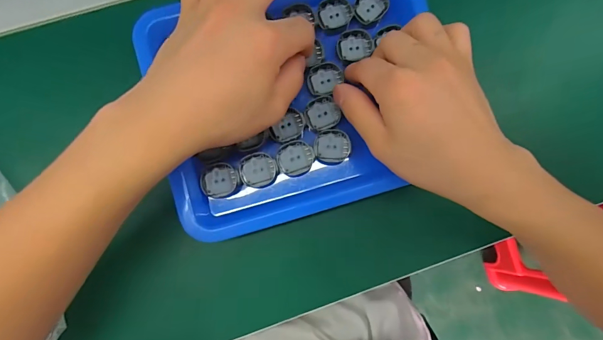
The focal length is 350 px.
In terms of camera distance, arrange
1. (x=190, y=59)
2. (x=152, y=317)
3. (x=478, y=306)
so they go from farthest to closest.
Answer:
1. (x=478, y=306)
2. (x=152, y=317)
3. (x=190, y=59)

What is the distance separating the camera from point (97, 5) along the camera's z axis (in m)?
0.30

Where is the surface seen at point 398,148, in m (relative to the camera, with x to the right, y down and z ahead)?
(0.060, -0.013, 0.213)

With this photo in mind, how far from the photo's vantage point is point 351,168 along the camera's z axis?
0.27 meters

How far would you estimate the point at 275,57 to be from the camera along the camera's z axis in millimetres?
207

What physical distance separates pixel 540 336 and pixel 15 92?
117.6cm

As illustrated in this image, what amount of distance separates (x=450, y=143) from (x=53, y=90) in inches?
13.03

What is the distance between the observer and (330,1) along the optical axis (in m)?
0.28

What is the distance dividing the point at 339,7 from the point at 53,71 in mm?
254

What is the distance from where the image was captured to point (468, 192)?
206mm

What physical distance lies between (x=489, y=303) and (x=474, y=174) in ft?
3.21

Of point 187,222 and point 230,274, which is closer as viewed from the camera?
point 187,222

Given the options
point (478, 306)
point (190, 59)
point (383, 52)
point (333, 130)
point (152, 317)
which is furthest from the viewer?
point (478, 306)

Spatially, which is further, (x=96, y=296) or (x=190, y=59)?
(x=96, y=296)

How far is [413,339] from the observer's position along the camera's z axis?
0.40 meters

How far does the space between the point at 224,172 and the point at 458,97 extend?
0.17 meters

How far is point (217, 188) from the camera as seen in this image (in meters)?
0.27

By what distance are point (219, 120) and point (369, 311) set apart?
0.967ft

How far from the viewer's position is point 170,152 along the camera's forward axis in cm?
20.0

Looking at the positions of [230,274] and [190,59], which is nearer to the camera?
[190,59]

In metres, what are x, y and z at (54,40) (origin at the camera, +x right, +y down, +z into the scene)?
(-0.210, -0.111, 0.313)

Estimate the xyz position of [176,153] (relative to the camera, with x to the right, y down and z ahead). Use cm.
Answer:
(-7.0, -0.9, 20.2)

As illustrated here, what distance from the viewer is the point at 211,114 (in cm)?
20.5
